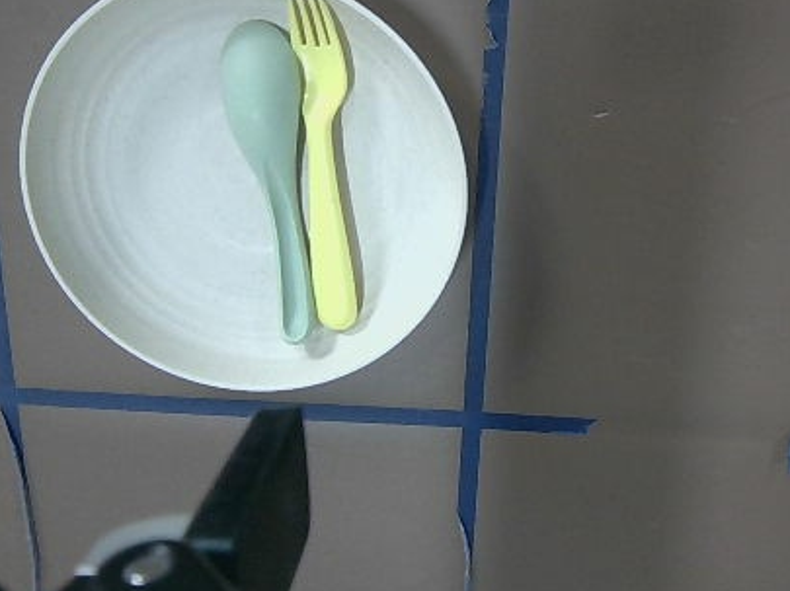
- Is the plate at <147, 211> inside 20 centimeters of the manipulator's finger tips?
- no
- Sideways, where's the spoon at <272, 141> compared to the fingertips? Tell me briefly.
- Maybe 12.5 centimeters left.
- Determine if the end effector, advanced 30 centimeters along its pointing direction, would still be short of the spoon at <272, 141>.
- no
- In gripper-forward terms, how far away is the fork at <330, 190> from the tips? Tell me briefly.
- The fork at <330, 190>: 26.4 centimeters.
